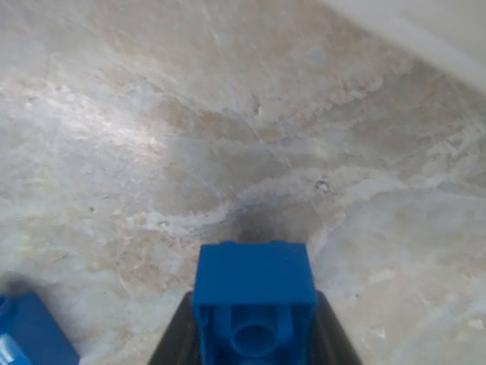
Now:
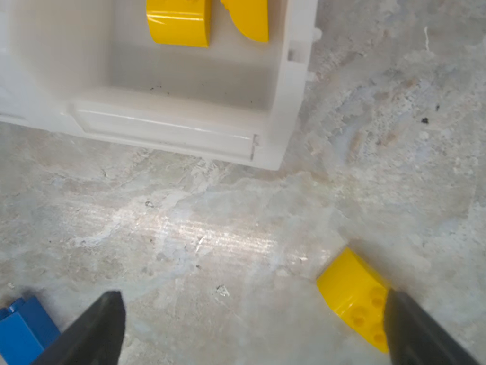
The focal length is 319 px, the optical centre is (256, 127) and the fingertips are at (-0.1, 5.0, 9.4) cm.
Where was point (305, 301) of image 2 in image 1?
[483, 359]
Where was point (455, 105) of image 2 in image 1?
out of view
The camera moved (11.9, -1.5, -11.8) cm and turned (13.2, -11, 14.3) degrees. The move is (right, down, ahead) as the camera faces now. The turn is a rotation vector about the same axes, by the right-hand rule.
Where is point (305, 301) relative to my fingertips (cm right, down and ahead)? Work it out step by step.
Match in image 1: (483, 359)
Lens distortion: small
Corrected for the turn = (483, 359) rotated by (-13.2, 11, -14.3) degrees = (764, 463)
Parallax in x = 764 - 305 = 459 px
Pixels from centre = 764 - 256 = 508 px
Depth = (focal length * move right - pixels from centre * move ahead) / parallax = (319 * 11.9 - 508 * (-11.8)) / 459 = (3796.1 - (-5994.4)) / 459 = 9790.5 / 459 = 21.3 cm
Right of the camera ≈ 3.3 cm
Down from the camera ≈ 10.9 cm
Offset = (right, down, depth) - fingertips = (3.3, 10.9, 21.3) - (-0.1, 5.0, 9.4) = (3.4, 5.9, 11.9) cm
Between the fingers? no
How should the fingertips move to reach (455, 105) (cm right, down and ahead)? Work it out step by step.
Match in image 1: out of view, so can't triangulate
Depth ≈ 18.8 cm
Right of the camera = (x - centre x) * depth / focal length = (455 - 256) * 18.8 / 319 = 11.7 cm
Down from the camera = (y - centre y) * depth / focal length = (105 - 127) * 18.8 / 319 = -1.3 cm
Offset = (right, down, depth) - fingertips = (11.7, -1.3, 18.8) - (-0.1, 5.0, 9.4) = (11.8, -6.3, 9.4) cm
Between the fingers? no
